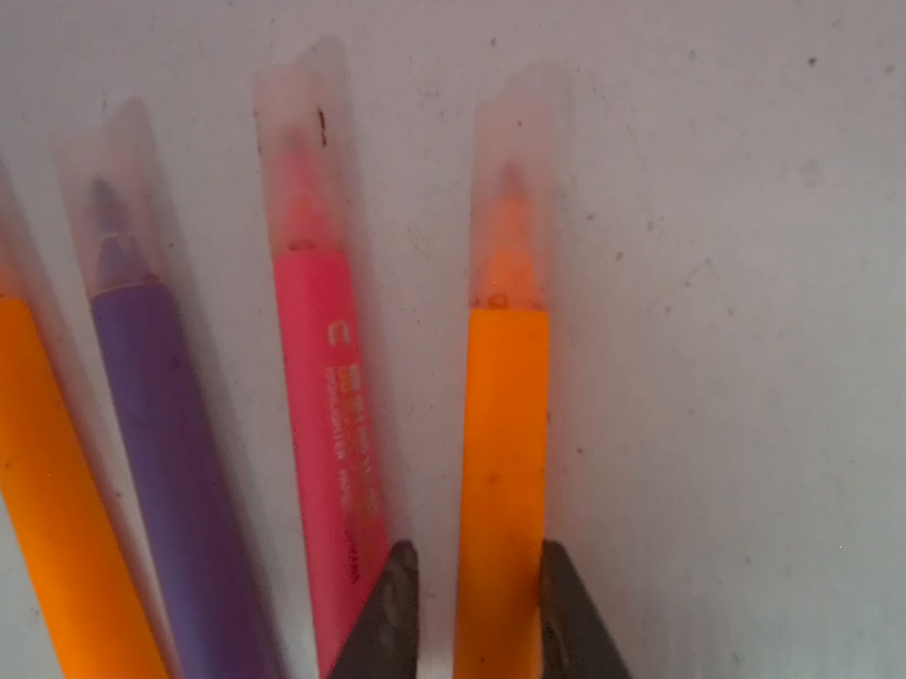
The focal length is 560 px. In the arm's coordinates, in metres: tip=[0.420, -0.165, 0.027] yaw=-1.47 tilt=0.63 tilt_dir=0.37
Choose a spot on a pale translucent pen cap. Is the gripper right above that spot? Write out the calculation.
Pale translucent pen cap: at (287, 89)
Going straight down, the gripper lands at: (471, 584)
Offset right in the picture ≈ -0.039 m
Offset up in the picture ≈ 0.086 m
Picture right, in the arm's axes = (cos(yaw), sin(yaw)) = (cos(-1.47), sin(-1.47)) = (0.101, -0.995)
Picture up, in the arm's axes = (-sin(yaw), cos(yaw)) = (0.995, 0.101)
Move = offset right × picture right + offset up × picture up = -0.039 × (0.101, -0.995) + 0.086 × (0.995, 0.101) = (0.082, 0.047) m
Goal = tip + move = (0.420, -0.165) + (0.082, 0.047) = (0.502, -0.118) m
Length of the move = √(0.082² + 0.047²) = 0.095 m
Lined up (within 0.02 m)? 0.095 ≥ 0.02, so no
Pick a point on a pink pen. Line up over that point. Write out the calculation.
Pink pen: at (337, 483)
Going straight down, the gripper lands at: (471, 584)
Offset right in the picture ≈ -0.027 m
Offset up in the picture ≈ 0.013 m
Picture right, in the arm's axes = (cos(yaw), sin(yaw)) = (cos(-1.47), sin(-1.47)) = (0.101, -0.995)
Picture up, in the arm's axes = (-sin(yaw), cos(yaw)) = (0.995, 0.101)
Move = offset right × picture right + offset up × picture up = -0.027 × (0.101, -0.995) + 0.013 × (0.995, 0.101) = (0.010, 0.028) m
Goal = tip + move = (0.420, -0.165) + (0.010, 0.028) = (0.430, -0.137) m
Length of the move = √(0.010² + 0.028²) = 0.030 m
Lined up to begin with (within 0.02 m)? 0.030 ≥ 0.02, so no
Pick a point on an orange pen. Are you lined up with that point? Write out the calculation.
Orange pen: at (510, 208)
Going straight down, the gripper lands at: (471, 584)
Offset right in the picture ≈ 0.006 m
Offset up in the picture ≈ 0.062 m
Picture right, in the arm's axes = (cos(yaw), sin(yaw)) = (cos(-1.47), sin(-1.47)) = (0.101, -0.995)
Picture up, in the arm's axes = (-sin(yaw), cos(yaw)) = (0.995, 0.101)
Move = offset right × picture right + offset up × picture up = 0.006 × (0.101, -0.995) + 0.062 × (0.995, 0.101) = (0.062, 0.000) m
Goal = tip + move = (0.420, -0.165) + (0.062, 0.000) = (0.482, -0.165) m
Length of the move = √(0.062² + 0.000²) = 0.062 m
Lined up (within 0.02 m)? 0.062 ≥ 0.02, so no
